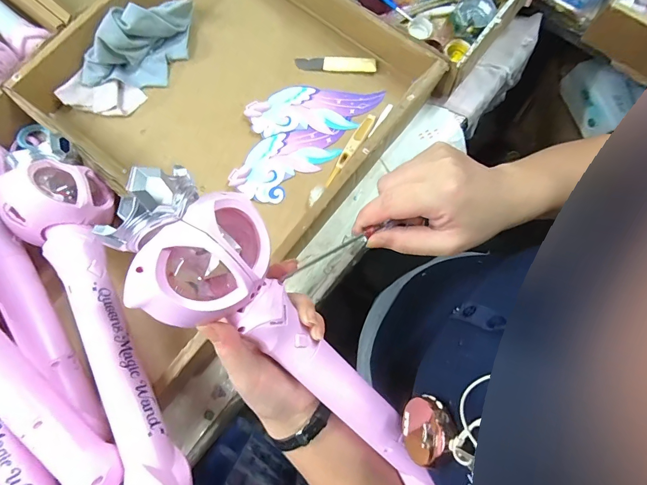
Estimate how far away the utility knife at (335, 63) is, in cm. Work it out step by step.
Opposite edges: (295, 63), (377, 66)
Actual size parallel to the image plane ≈ 10.7 cm
Apparent size = √((377 − 295)² + (66 − 63)²) = 82 px
Focal length ≈ 350 px
Distance from the camera = focal length × actual size ÷ apparent size = 350 × 10.7 ÷ 82 = 45.7 cm
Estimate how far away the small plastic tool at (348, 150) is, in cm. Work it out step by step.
Opposite edges: (376, 117), (325, 183)
Actual size parallel to the image plane ≈ 10.1 cm
Apparent size = √((376 − 325)² + (183 − 117)²) = 83 px
Distance from the camera = focal length × actual size ÷ apparent size = 350 × 10.1 ÷ 83 = 42.6 cm
